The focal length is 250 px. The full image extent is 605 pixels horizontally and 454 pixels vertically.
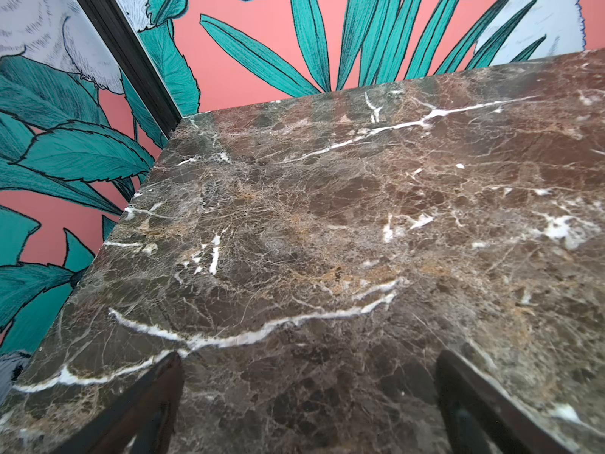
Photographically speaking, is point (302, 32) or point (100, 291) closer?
point (100, 291)

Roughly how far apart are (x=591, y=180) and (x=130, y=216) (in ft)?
1.380

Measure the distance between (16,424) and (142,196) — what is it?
0.195 m

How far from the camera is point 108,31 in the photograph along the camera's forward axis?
329 millimetres

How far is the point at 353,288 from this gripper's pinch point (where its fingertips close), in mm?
94

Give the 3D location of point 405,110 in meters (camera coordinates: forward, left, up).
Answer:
(0.293, -0.121, 0.128)

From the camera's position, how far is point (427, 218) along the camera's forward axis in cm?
20.3

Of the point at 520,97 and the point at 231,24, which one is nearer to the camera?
the point at 520,97

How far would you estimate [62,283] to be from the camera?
0.283 meters

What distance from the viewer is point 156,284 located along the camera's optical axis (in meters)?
0.220

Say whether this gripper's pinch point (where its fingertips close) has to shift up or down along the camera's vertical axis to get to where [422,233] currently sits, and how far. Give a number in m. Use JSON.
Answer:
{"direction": "up", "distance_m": 0.044}

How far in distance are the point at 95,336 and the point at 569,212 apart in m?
0.365

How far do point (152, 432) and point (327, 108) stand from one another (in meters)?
0.332

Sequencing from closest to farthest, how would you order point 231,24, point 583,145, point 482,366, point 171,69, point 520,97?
point 482,366 < point 583,145 < point 520,97 < point 231,24 < point 171,69

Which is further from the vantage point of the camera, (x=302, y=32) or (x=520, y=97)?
(x=302, y=32)

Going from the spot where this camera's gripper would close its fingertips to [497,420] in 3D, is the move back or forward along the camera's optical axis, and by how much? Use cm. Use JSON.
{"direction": "back", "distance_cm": 2.9}

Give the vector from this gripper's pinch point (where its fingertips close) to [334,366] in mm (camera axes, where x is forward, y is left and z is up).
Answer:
(60, -18, -31)

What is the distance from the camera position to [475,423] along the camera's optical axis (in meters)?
0.079

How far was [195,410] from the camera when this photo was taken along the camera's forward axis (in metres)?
0.159

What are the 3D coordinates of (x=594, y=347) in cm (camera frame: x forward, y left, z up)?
(13.5, -15.6, -6.0)

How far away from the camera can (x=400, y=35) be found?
0.331 metres

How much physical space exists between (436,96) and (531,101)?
9.2cm

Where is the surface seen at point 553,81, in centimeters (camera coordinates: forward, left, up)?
(27.0, -27.7, 15.0)

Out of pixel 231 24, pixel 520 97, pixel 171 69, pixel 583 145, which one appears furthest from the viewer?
pixel 171 69

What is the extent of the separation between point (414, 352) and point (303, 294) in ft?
0.257

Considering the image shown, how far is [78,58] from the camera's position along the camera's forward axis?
30.6 centimetres

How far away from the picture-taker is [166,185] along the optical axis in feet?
0.986
